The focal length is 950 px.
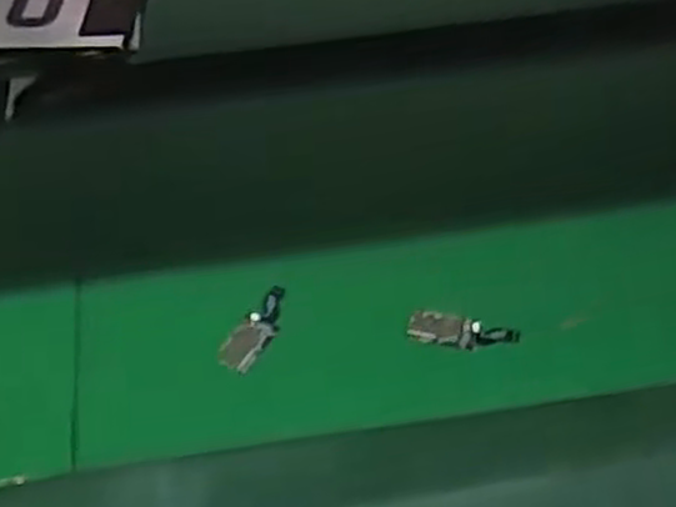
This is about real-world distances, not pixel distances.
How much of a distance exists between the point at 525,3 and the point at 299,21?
19.2cm

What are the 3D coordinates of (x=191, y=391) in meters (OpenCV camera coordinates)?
(-0.077, 0.073, 0.501)

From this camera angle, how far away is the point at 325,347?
517 mm

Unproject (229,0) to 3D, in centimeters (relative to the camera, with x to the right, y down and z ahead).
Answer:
(-9.0, -20.9, 78.6)

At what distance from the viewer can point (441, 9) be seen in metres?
0.82

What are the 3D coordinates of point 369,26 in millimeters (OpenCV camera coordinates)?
(27, -196, 825)

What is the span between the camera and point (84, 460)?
472mm

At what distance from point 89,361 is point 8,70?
0.921 ft

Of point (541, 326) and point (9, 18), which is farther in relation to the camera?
point (9, 18)

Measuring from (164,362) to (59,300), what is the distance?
10.0 cm

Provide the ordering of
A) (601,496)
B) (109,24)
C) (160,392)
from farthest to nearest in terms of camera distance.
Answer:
(109,24) > (160,392) > (601,496)

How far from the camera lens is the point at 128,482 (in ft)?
1.52

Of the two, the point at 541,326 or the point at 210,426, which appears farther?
the point at 541,326

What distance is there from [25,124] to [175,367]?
0.829 ft

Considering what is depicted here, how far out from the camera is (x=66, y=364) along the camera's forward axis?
0.52m

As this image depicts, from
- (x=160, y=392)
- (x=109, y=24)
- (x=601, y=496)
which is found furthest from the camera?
(x=109, y=24)

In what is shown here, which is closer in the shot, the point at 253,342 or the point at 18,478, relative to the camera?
the point at 18,478

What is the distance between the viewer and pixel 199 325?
54.2 cm

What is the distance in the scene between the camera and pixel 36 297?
579 millimetres

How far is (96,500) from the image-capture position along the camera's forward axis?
458mm

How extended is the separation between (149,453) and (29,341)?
11.7 cm

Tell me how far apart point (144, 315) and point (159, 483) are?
12.1 centimetres

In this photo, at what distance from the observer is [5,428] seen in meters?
0.48
